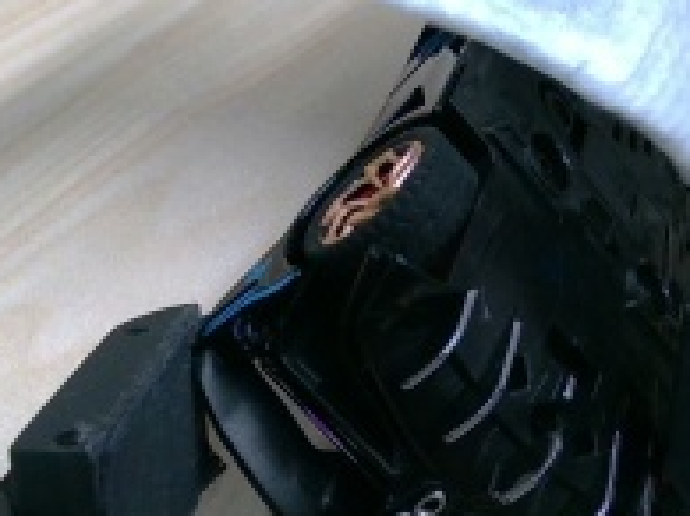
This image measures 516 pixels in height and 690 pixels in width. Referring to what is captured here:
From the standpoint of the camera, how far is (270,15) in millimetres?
208

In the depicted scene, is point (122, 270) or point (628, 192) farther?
point (122, 270)

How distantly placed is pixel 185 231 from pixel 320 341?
0.081 m

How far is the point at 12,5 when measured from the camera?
196mm

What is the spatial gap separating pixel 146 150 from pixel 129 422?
0.111 m

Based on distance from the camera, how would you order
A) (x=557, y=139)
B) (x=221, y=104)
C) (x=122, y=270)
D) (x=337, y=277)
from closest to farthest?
1. (x=337, y=277)
2. (x=557, y=139)
3. (x=122, y=270)
4. (x=221, y=104)

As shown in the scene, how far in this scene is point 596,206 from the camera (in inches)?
3.97

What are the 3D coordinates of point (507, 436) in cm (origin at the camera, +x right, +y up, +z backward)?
(1.7, -1.9, -8.1)

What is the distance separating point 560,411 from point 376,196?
31mm

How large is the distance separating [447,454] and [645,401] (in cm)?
2.9

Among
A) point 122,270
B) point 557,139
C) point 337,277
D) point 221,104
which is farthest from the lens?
point 221,104

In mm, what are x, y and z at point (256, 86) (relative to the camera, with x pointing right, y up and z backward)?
(-21, 41, -189)

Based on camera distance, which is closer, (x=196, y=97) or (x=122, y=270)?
(x=122, y=270)

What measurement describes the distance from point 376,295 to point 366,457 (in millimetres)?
19

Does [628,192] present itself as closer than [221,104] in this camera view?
Yes

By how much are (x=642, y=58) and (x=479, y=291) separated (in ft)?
0.159

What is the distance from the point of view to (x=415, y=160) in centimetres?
8.8

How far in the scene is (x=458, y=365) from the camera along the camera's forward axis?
0.078m

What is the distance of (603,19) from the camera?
0.106 m

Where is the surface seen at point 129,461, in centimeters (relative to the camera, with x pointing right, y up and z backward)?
(-1.9, -1.8, -6.8)

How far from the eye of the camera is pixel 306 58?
7.81 inches

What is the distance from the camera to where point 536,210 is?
9.3cm

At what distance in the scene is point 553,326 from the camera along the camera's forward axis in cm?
8.7
